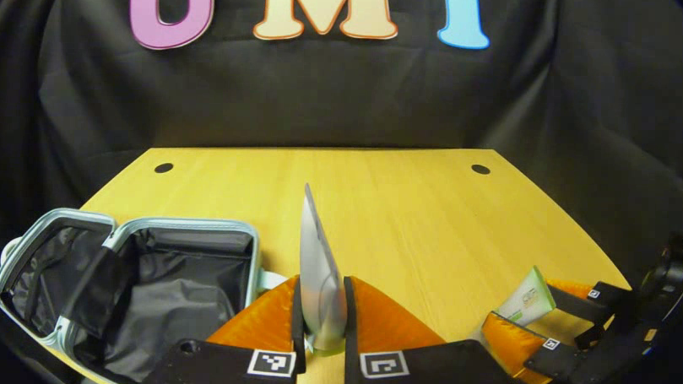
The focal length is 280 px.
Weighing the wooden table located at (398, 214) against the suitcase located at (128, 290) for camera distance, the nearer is the suitcase.
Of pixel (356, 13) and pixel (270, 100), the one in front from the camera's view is pixel (356, 13).
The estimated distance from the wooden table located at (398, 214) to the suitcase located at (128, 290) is forty-eight centimetres.
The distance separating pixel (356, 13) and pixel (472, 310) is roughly sixty-nine centimetres.
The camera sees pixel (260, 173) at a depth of sixty centimetres.
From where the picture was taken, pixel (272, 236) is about forty-three centimetres away.
